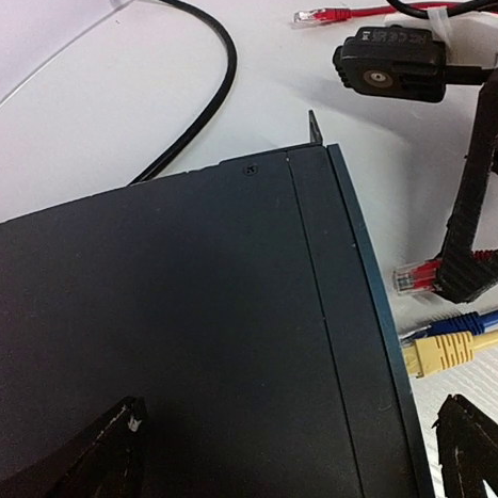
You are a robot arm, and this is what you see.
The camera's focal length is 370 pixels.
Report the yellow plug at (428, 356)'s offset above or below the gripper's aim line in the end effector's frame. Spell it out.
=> Up: three millimetres
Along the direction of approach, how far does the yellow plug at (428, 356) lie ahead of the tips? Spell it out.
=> Twenty-two millimetres
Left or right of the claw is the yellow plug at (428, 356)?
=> Right
